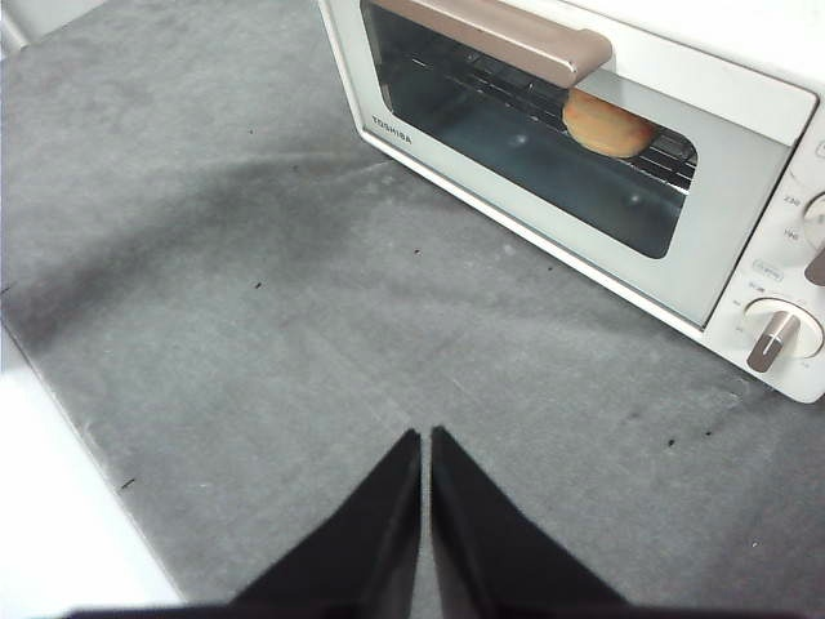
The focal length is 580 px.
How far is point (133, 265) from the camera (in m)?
0.468
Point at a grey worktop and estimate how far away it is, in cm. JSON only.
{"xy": [259, 324], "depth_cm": 42.1}
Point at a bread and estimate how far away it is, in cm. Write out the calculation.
Position in the image: (606, 125)
Edge pixels: (562, 110), (646, 147)
Apparent size = sqrt((646 - 562)**2 + (147 - 110)**2) = 92 px
True size ~ 5.0 cm
Distance from the camera = focal length * true size / apparent size = 580 * 5.0 / 92 = 31.5 cm
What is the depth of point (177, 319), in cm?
43.3
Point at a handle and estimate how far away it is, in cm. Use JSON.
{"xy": [516, 36], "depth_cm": 24.9}
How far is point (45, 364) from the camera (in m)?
0.427
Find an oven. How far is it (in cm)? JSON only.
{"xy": [722, 169], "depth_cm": 24.8}
